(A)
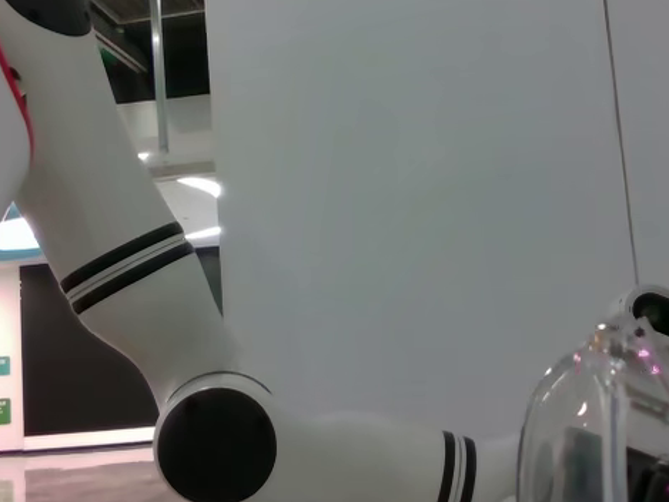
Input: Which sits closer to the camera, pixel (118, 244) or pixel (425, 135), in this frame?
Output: pixel (118, 244)
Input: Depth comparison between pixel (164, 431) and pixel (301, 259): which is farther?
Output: pixel (301, 259)
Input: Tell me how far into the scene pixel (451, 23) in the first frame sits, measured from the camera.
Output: ~80.8 centimetres
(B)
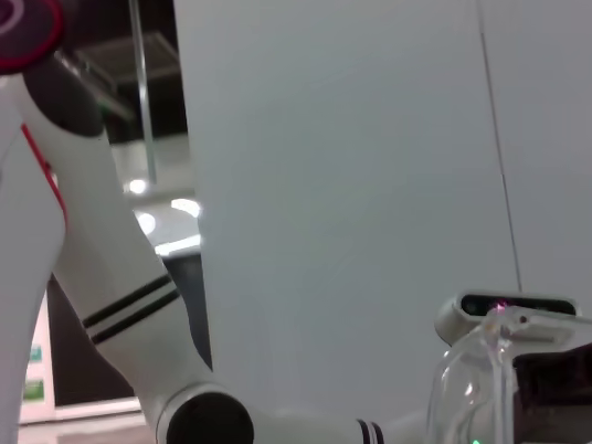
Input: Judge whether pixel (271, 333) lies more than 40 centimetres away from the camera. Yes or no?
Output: yes
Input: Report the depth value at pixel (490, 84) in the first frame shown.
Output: ~79.6 centimetres
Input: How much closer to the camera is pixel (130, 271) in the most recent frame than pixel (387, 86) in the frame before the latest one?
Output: 34.2 centimetres
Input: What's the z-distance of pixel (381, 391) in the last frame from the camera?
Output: ~79.5 centimetres
